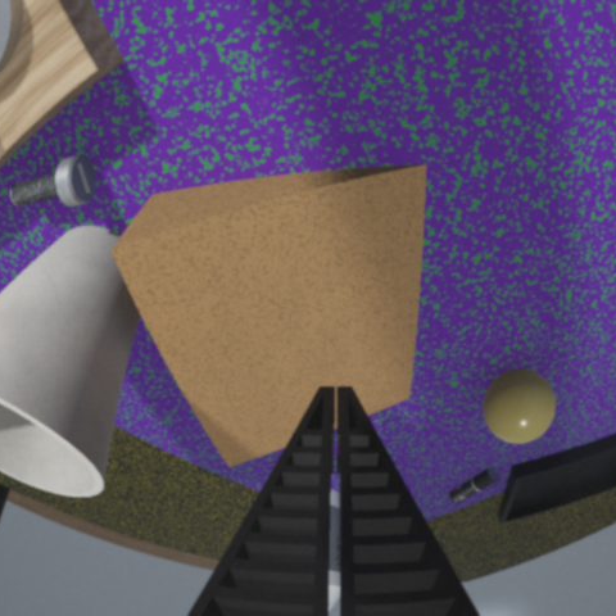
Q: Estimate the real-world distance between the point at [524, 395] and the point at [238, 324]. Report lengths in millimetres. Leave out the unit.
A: 146
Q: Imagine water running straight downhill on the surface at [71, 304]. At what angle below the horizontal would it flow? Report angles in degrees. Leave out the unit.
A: 83
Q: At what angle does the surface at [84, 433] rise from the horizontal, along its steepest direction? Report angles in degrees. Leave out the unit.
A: 84
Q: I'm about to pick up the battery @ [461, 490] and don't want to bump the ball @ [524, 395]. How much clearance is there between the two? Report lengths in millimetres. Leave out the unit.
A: 106
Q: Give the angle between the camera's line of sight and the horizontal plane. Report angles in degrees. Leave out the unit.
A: 49
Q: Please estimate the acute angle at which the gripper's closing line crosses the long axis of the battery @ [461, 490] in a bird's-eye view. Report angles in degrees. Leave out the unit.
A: 61
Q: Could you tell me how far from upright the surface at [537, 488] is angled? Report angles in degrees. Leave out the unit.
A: 90
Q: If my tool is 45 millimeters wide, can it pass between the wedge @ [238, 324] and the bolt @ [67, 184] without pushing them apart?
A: Nope.
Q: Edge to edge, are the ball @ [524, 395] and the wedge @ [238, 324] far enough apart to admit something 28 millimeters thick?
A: Yep.
